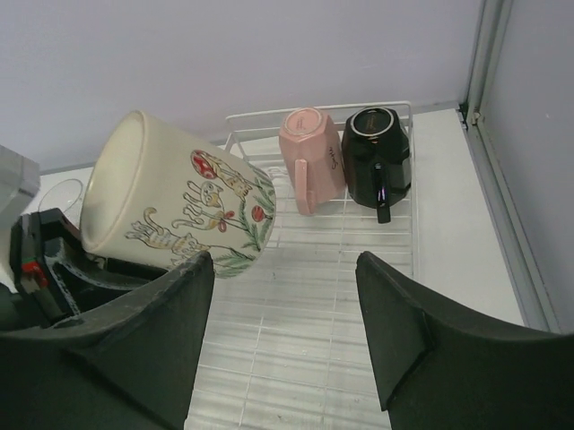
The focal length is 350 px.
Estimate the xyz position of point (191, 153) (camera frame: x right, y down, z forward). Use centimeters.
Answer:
(-6.3, -4.1, 22.5)

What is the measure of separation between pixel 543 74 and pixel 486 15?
0.484 feet

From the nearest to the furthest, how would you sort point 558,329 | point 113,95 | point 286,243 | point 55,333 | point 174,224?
point 55,333 → point 174,224 → point 558,329 → point 286,243 → point 113,95

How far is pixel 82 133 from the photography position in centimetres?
72.8

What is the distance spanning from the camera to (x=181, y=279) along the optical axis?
0.108 m

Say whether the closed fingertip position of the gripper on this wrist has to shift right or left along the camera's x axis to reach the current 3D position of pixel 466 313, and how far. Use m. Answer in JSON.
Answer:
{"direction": "right", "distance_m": 0.045}

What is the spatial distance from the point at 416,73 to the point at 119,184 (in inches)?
20.45

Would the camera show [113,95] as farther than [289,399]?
Yes

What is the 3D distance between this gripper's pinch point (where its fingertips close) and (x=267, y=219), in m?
0.121

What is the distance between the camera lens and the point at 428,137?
559 millimetres

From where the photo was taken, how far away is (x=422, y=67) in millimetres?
558

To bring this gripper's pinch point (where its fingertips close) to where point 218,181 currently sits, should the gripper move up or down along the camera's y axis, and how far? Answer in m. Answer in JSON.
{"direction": "up", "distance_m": 0.042}

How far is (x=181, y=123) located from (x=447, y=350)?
69.8 cm

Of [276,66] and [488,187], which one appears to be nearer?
[488,187]

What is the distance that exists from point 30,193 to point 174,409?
0.509 feet

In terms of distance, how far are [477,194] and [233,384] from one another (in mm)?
406

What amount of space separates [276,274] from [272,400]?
0.523 feet

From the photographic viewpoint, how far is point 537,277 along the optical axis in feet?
1.361

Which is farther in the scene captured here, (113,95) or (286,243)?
(113,95)

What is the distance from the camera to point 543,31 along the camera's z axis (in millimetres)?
373

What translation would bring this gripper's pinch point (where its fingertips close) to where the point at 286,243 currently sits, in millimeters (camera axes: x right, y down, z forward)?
(-1, 20, 364)

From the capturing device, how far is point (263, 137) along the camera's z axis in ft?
2.236

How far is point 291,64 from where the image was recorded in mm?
569

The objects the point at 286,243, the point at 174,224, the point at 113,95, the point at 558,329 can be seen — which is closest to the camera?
the point at 174,224

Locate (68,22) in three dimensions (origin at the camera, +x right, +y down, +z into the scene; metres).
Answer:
(-0.341, -0.302, 0.536)

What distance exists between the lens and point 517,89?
44.8cm

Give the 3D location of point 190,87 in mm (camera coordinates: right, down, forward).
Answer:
(-174, -232, 619)
